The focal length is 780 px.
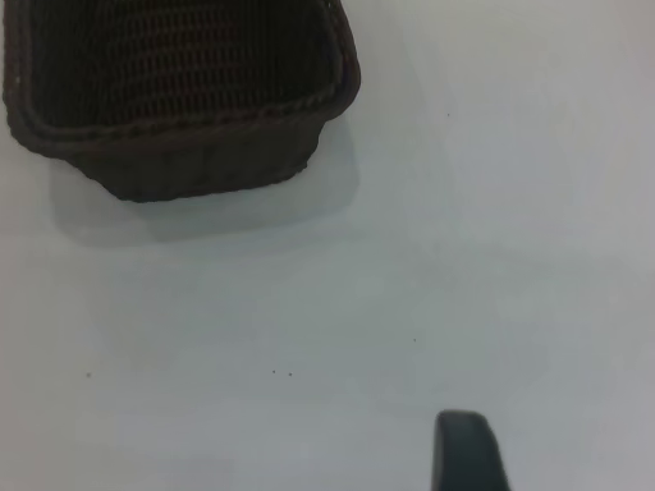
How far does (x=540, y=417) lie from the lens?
0.452 m

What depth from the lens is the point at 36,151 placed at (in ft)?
1.389

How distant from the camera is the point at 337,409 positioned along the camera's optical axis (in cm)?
44.8

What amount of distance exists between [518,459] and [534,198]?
0.185m

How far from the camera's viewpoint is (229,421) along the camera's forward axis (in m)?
0.442

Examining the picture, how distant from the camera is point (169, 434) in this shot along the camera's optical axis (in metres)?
0.436

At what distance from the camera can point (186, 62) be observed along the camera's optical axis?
22.95 inches

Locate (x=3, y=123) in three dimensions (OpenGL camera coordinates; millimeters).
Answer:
(-227, 85, -549)

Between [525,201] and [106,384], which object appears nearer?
[106,384]

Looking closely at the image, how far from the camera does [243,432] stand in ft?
1.438

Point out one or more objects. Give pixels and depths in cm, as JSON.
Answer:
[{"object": "basket", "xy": [187, 82], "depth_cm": 57.3}]

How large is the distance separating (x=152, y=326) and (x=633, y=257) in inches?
12.27

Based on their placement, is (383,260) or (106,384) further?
(383,260)

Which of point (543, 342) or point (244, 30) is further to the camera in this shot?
point (244, 30)

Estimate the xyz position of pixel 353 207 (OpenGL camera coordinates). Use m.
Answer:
(0.018, 0.026, -0.526)

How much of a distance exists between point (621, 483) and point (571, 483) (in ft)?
0.091

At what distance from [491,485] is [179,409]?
365 mm

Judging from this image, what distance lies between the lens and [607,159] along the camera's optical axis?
0.559 meters
